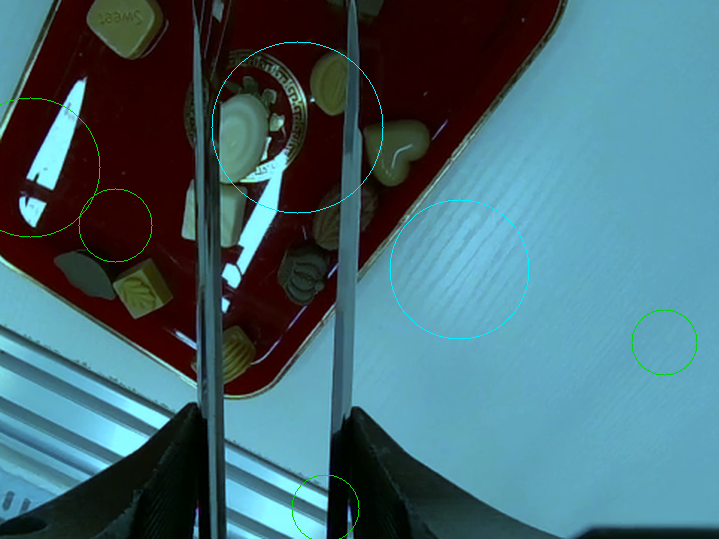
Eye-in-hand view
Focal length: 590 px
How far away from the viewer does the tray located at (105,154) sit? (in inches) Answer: 11 inches
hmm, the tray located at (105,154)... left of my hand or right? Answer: left
